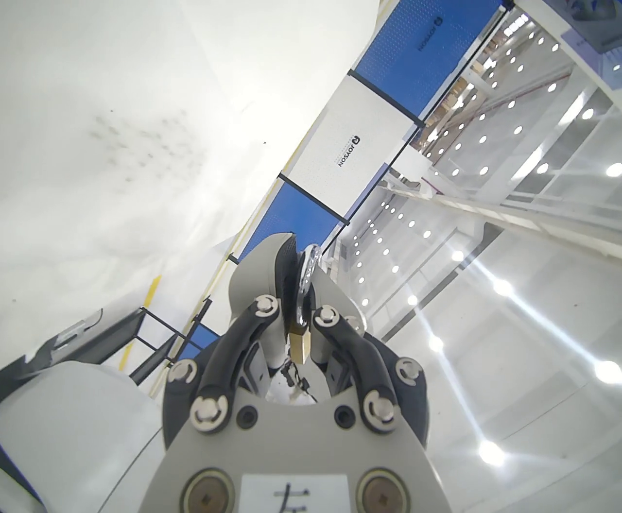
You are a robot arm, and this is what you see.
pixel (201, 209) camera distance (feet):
1.1
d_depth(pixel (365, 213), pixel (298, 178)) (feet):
25.0
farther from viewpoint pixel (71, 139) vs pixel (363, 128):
pixel (363, 128)
